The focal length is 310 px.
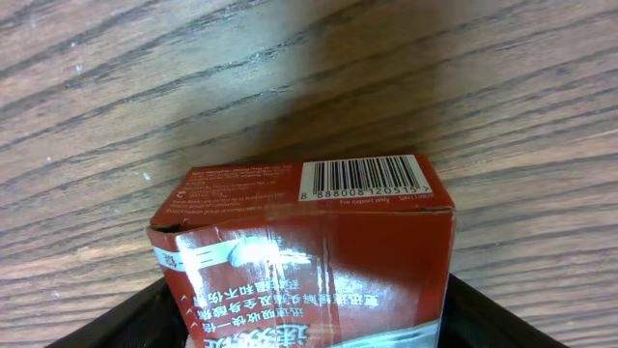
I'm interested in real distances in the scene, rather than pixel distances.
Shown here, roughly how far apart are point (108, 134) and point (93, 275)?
6.4cm

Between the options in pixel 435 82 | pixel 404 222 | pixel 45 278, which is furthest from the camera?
pixel 45 278

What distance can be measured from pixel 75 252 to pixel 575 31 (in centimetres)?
17.2

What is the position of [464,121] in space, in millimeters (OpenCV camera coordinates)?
(45, -14, 88)

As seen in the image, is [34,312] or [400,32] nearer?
[400,32]

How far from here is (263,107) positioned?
8.9cm

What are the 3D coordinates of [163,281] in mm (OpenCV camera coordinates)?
(-37, 28, 81)

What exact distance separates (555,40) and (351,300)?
0.08 meters

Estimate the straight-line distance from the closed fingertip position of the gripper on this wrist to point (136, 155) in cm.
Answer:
6.7

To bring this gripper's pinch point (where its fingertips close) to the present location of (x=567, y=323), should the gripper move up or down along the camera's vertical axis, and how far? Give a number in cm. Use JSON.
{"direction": "down", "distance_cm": 2.4}

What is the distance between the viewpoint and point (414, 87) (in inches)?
3.32

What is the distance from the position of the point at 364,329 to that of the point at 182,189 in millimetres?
56

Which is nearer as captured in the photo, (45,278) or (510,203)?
(510,203)

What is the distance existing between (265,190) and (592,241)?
0.363ft

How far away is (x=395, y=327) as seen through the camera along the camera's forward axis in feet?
0.24

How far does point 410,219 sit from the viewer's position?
6.2 centimetres

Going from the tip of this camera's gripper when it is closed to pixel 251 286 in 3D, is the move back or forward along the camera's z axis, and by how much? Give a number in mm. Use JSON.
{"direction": "back", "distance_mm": 25}

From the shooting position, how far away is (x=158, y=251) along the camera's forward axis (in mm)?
69

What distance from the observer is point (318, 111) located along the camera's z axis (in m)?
0.09

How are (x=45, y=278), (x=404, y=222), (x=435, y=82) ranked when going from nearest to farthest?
(x=404, y=222)
(x=435, y=82)
(x=45, y=278)

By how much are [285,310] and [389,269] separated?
2.6 cm

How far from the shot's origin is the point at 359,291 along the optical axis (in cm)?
6.9

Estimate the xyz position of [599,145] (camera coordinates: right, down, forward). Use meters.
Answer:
(0.084, -0.008, 0.089)

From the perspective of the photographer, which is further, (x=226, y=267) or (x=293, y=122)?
(x=293, y=122)

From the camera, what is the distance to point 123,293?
127mm

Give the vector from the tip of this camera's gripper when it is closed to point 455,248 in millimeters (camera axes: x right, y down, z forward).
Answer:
(52, -8, 13)

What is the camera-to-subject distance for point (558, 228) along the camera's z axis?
0.10 m
